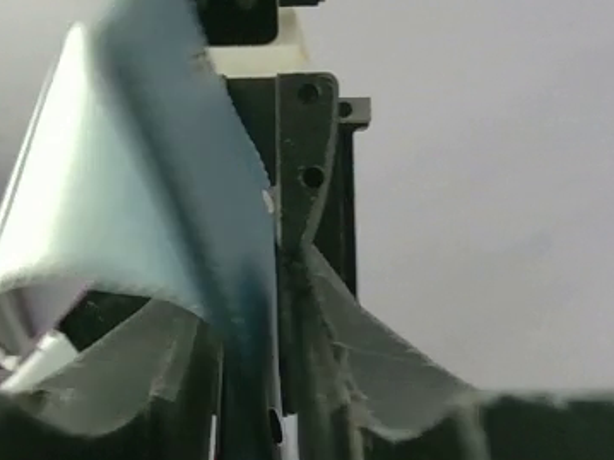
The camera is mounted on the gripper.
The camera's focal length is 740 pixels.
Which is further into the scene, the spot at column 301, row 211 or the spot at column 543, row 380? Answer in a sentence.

Of the pair the spot at column 301, row 211 and the spot at column 543, row 380, the one farther out is the spot at column 543, row 380.

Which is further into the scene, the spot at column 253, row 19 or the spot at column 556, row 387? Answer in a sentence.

Of the pair the spot at column 253, row 19 and the spot at column 556, row 387, the one farther out is the spot at column 556, row 387.

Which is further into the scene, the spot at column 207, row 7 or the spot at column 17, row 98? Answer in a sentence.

Of the pair the spot at column 207, row 7 and the spot at column 17, row 98, the one farther out is the spot at column 17, row 98.

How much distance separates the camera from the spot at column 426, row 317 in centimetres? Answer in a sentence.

The photo places the spot at column 426, row 317 at a depth of 69.8 centimeters.

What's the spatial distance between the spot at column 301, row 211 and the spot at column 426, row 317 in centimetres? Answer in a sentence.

A straight line from the spot at column 301, row 211 to the spot at column 426, row 317 would be 49.1 centimeters long.

